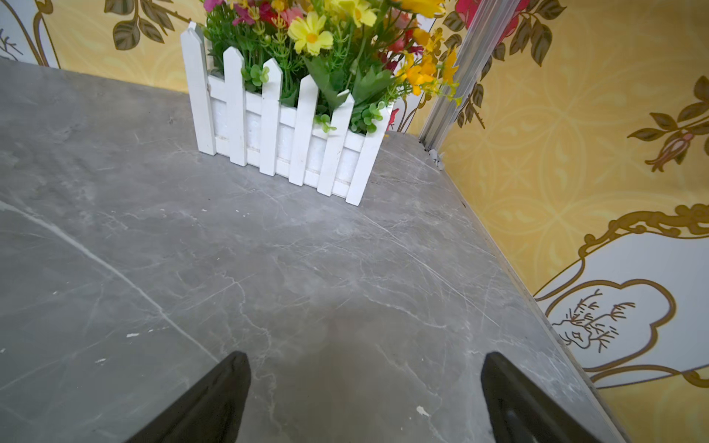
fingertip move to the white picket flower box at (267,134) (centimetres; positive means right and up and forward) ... -10.8, 4.7, 22.6
